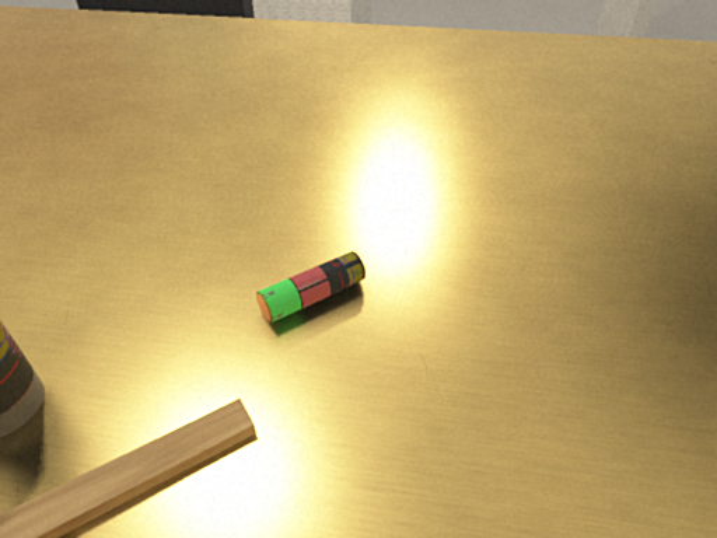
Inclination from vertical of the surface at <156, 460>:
90 deg
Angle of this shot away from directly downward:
48 deg
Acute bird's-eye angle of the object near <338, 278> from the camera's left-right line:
34 deg
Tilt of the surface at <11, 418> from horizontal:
90 deg
